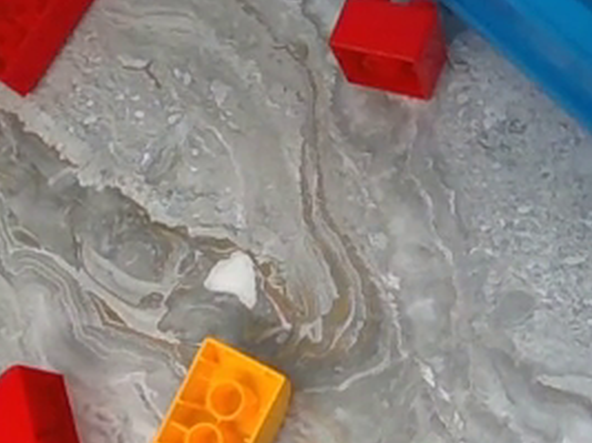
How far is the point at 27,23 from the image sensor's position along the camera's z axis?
0.353 metres

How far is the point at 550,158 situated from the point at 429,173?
39 millimetres

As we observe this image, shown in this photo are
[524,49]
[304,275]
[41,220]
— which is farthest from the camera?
[41,220]

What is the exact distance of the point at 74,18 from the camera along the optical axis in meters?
0.364

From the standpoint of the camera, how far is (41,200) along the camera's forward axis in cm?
35.1

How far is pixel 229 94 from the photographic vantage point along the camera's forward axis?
0.339m

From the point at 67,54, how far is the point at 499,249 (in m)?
0.198

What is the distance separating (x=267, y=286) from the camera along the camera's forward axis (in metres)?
0.312

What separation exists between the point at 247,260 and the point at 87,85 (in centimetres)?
10.9

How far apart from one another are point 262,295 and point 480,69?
11.0 centimetres

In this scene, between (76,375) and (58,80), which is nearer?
(76,375)

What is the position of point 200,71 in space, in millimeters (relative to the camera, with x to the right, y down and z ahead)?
(-38, -59, 346)

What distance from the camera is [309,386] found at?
29.8 cm

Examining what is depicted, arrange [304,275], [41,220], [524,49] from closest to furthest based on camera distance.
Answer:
1. [524,49]
2. [304,275]
3. [41,220]

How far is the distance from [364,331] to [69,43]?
0.181 meters

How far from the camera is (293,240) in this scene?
315mm

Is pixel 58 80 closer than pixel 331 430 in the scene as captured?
No

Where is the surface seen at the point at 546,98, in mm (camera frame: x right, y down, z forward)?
(83, -41, 305)

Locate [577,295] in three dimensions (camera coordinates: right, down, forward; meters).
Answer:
(0.088, 0.024, 0.283)

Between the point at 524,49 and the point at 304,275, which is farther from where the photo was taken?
the point at 304,275

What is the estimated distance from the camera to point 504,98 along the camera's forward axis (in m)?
0.308

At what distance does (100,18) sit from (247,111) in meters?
0.085

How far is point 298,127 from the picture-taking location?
1.072 feet
